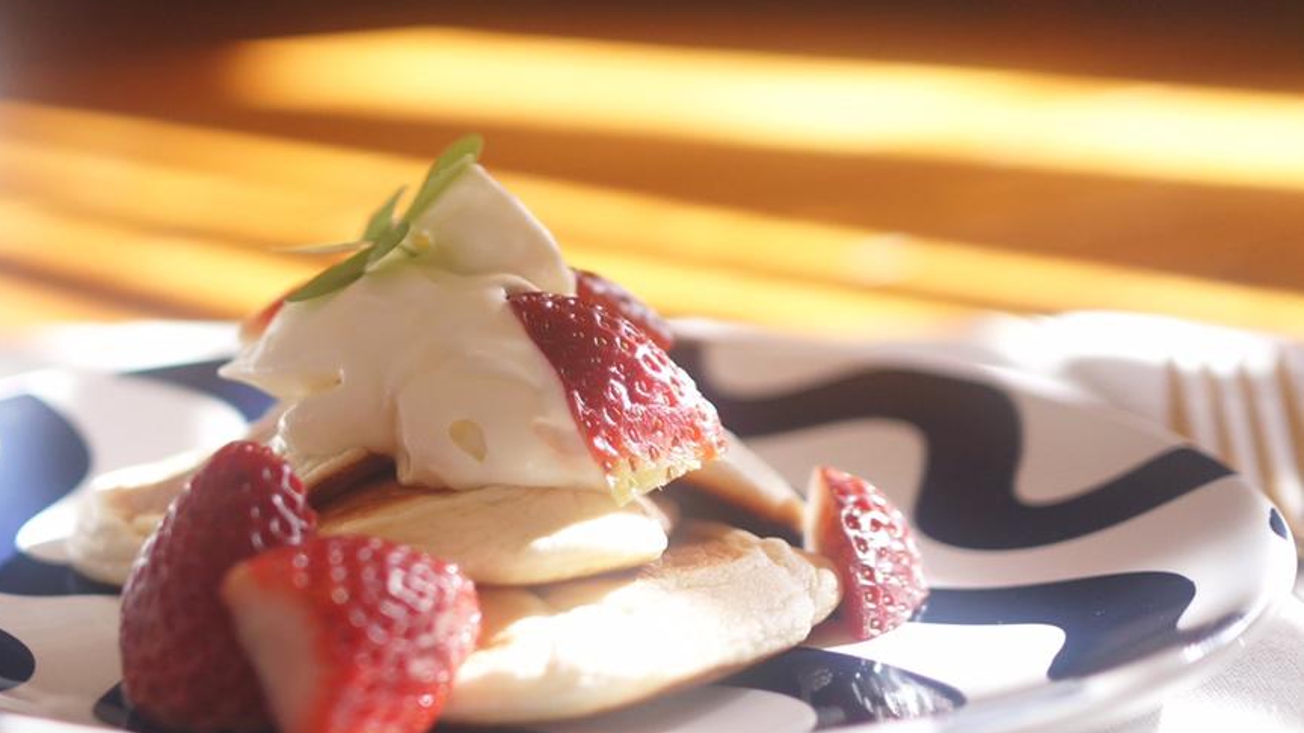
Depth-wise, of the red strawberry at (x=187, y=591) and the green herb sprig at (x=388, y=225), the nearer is the red strawberry.
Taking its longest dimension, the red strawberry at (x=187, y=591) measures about 0.04 meters.
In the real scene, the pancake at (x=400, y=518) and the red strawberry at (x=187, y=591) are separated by 0.04 meters, point to point.
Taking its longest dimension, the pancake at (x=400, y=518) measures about 0.08 meters.
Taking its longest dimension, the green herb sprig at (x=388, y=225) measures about 0.04 meters.
